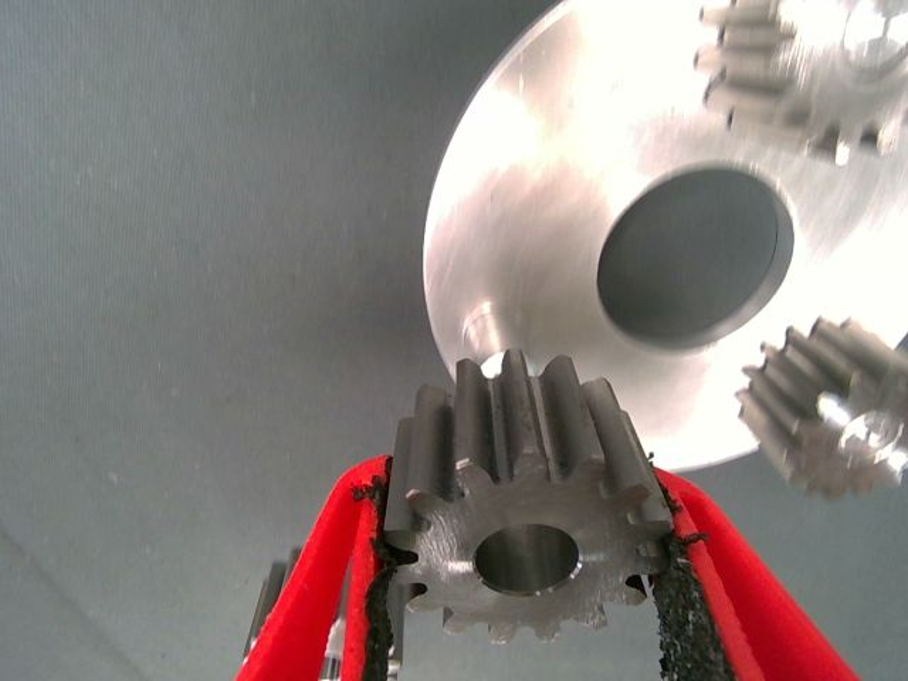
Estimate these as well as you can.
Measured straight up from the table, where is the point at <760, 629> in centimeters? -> 10.1cm
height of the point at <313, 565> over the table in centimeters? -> 9.0cm
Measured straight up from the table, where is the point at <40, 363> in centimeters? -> 0.0cm
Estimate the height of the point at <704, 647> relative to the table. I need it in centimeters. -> 9.9cm
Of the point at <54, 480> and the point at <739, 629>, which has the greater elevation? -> the point at <739, 629>
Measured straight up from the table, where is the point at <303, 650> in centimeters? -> 10.0cm
